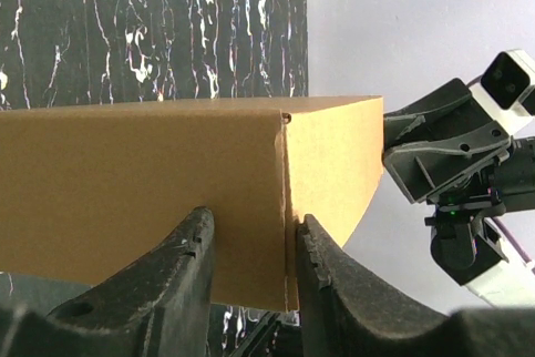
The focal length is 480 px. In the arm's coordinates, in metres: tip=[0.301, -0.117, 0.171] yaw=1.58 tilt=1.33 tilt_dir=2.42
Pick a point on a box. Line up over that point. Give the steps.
Box: pixel (47, 192)
Where the gripper would land: (121, 203)
Error right in the image ≈ -0.004 m
Error up in the image ≈ 0.002 m
Image right, in the arm's axes = (cos(yaw), sin(yaw)) = (cos(1.58), sin(1.58)) = (-0.009, 1.000)
Image up, in the arm's axes = (-sin(yaw), cos(yaw)) = (-1.000, -0.009)
Move = error right * image right + error up * image up = -0.004 * (-0.009, 1.000) + 0.002 * (-1.000, -0.009) = (-0.002, -0.004) m
Goal = tip + move = (0.301, -0.117) + (-0.002, -0.004) = (0.299, -0.121) m
Length of the move = sqrt((-0.002)^2 + (-0.004)^2) = 0.004 m
Already lined up (within 0.02 m)? 0.004 < 0.02, so yes
